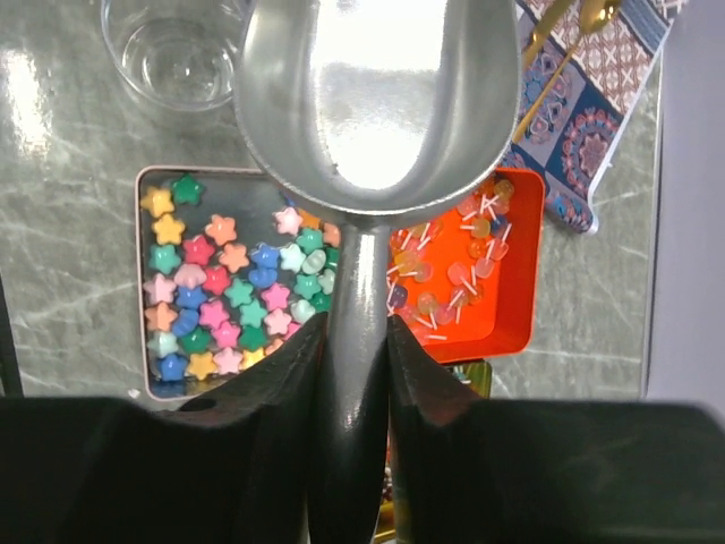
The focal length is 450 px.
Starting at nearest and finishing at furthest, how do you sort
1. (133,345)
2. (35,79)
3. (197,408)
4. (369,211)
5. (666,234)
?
1. (197,408)
2. (369,211)
3. (35,79)
4. (133,345)
5. (666,234)

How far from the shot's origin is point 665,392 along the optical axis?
2.085 ft

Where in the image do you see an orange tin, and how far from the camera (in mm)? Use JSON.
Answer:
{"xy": [510, 306], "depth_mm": 480}

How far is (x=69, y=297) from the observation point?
335 millimetres

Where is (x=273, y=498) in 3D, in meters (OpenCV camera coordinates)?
(-0.017, 0.039, 0.075)

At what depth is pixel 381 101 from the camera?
154 millimetres

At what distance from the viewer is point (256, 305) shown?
0.38m

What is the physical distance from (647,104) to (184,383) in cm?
61.8

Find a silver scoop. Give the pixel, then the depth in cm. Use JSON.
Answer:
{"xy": [374, 102], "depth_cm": 15.3}

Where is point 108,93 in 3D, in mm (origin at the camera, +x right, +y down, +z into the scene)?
(-195, -131, 327)

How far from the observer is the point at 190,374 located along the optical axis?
0.36m

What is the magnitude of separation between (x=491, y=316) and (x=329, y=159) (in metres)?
0.40

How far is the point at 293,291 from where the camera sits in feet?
1.28

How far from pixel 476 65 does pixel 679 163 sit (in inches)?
22.73

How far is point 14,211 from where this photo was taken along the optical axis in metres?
0.31

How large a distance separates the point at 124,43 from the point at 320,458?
1.152 ft

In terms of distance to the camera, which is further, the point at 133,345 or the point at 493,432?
the point at 133,345

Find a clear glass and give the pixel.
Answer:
(170, 45)

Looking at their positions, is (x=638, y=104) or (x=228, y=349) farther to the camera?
(x=638, y=104)

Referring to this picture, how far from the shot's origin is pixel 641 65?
0.54 metres
